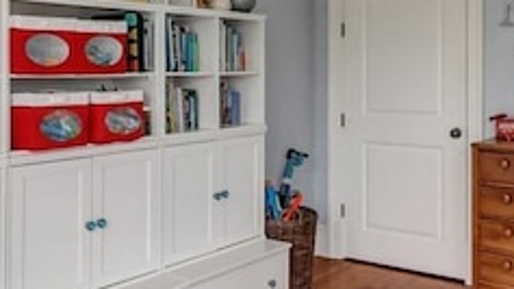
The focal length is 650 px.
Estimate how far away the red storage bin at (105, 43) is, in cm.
256.1
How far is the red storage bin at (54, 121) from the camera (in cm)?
232.8
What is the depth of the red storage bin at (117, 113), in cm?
254.3
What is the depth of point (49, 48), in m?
2.38
